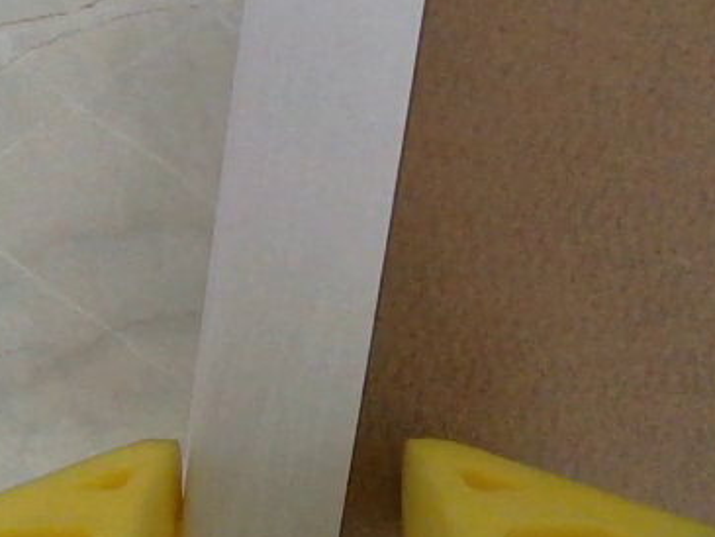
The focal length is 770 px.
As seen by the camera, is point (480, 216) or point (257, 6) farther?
point (480, 216)

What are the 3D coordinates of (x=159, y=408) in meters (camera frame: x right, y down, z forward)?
(-0.028, 0.020, 0.110)

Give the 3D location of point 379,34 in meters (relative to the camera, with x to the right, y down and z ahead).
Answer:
(0.002, -0.025, 0.081)

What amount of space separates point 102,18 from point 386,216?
47 millimetres

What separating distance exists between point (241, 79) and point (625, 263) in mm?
68

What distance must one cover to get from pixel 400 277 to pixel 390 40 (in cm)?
4.0

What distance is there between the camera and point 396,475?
119 mm

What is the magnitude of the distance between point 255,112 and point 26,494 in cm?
4.5

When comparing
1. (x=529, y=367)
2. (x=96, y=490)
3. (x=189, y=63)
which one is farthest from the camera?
(x=529, y=367)

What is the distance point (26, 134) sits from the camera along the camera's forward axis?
0.321 feet

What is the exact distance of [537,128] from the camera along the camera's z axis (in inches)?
4.40

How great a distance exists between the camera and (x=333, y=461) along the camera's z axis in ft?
0.30

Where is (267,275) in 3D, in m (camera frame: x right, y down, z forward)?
(-0.010, 0.001, 0.085)

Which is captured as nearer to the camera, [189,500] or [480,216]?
[189,500]

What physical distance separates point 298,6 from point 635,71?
0.06 m

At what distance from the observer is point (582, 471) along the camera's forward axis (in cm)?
12.6

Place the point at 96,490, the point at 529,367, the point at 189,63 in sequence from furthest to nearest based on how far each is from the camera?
1. the point at 529,367
2. the point at 189,63
3. the point at 96,490

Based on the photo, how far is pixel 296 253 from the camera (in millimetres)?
85

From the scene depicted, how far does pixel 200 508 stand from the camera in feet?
0.29

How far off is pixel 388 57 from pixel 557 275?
5.0 cm

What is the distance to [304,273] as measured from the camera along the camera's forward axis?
8.5 cm

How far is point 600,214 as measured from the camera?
0.383ft

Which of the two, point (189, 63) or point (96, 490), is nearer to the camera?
point (96, 490)
